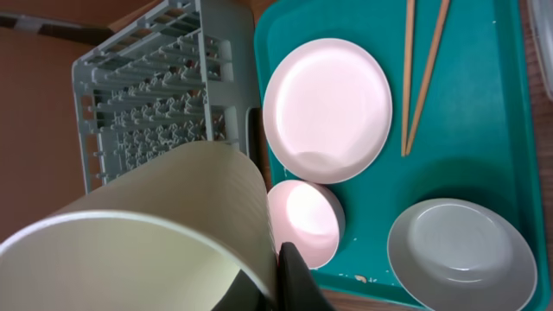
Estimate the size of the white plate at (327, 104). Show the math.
True span ≈ 18.6 cm
Edges: (327, 39), (327, 183)
Apparent span = 183 - 39 = 144 px
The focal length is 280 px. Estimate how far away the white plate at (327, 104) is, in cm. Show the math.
Distance = focal length · true span / apparent span = 280 · 18.6 / 144 = 36.2 cm
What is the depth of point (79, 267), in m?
0.087
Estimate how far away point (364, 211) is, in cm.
36.1
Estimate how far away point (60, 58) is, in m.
0.809
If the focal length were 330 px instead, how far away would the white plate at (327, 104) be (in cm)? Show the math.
Distance = focal length · true span / apparent span = 330 · 18.6 / 144 = 42.6 cm
